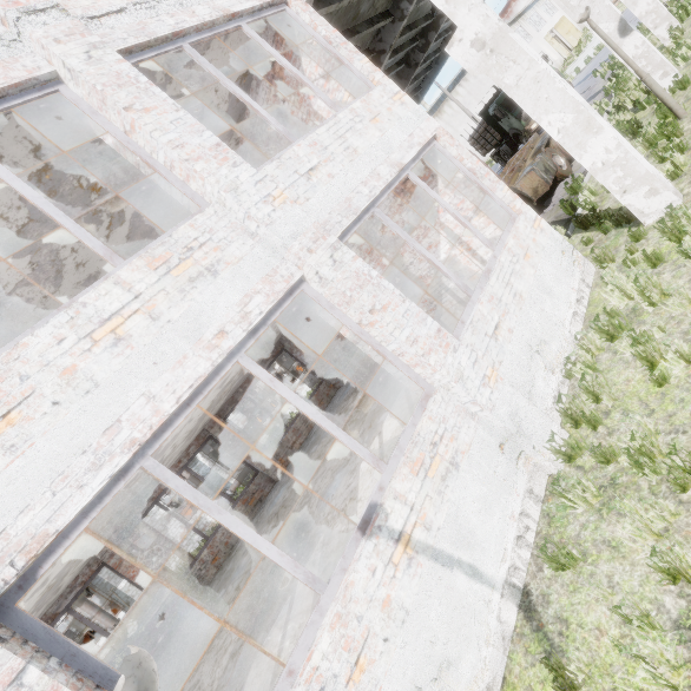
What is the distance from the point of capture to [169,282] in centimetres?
383

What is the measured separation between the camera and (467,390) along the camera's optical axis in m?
4.65

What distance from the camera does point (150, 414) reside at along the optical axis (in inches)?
129

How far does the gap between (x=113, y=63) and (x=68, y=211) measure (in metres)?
2.85

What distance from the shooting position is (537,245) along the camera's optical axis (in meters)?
7.00

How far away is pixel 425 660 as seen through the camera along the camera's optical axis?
3.42m

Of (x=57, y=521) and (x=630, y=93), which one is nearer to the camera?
(x=57, y=521)

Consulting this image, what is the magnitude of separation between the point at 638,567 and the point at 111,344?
16.8ft

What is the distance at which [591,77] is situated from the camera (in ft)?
77.1

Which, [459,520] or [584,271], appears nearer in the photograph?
[459,520]

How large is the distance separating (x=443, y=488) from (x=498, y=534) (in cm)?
84

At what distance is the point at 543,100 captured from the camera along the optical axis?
6.60 m

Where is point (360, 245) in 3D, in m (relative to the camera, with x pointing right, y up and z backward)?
(0.38, 2.58, -9.84)

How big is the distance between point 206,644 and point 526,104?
1217cm

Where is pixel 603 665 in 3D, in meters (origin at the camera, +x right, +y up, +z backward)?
(2.13, -2.65, -3.07)

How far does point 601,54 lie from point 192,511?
150 ft

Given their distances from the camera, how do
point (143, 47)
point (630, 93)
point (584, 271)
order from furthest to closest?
point (630, 93), point (584, 271), point (143, 47)

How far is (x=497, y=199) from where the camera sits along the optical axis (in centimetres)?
726

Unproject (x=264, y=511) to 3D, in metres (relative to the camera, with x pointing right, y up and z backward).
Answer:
(-2.55, -5.24, -11.78)

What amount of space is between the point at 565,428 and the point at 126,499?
839 centimetres

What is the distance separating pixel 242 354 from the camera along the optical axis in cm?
397

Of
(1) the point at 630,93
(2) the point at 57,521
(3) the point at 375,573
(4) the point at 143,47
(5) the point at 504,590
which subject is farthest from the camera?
(1) the point at 630,93

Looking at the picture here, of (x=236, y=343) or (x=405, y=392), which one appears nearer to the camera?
(x=236, y=343)
